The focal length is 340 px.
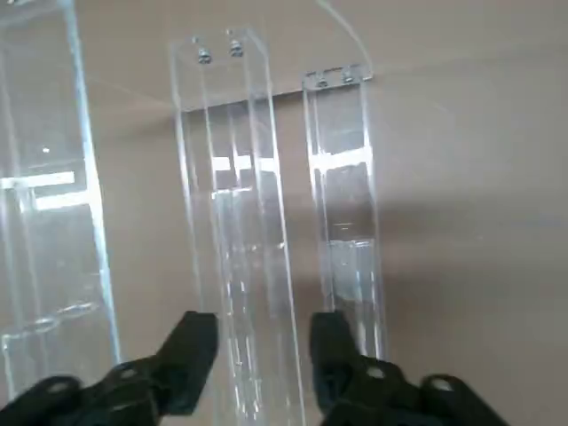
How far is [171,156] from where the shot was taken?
30.7 cm

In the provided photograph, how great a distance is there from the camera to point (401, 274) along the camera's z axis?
0.870ft

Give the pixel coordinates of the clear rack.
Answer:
(233,177)

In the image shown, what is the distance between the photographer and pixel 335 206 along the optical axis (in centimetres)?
27.4

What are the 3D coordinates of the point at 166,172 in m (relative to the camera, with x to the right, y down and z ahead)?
(-0.109, -0.040, 0.309)

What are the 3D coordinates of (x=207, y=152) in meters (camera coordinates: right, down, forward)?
(-0.068, -0.056, 0.296)

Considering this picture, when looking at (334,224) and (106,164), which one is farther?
(106,164)

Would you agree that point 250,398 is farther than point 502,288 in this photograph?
Yes

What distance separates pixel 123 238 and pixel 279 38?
22.8cm

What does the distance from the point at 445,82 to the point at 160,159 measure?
24.2cm

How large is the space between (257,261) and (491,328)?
186mm

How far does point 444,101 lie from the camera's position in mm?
248

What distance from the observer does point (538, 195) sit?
238mm

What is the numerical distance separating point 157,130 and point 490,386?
1.125ft

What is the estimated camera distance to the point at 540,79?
23.2 centimetres

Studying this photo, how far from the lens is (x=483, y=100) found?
24.1cm

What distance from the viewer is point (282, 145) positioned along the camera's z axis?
280mm

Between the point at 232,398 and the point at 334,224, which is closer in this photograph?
the point at 334,224
